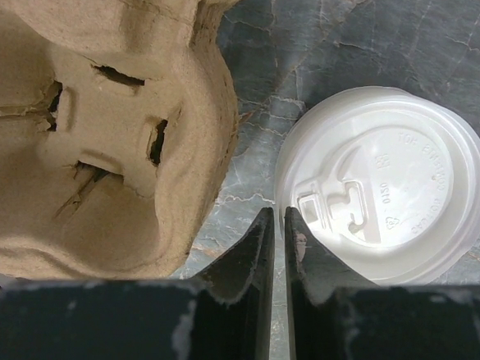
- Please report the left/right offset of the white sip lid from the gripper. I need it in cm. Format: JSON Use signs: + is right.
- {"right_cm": 4.5}
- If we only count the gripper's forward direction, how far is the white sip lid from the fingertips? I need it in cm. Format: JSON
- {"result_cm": 1.2}
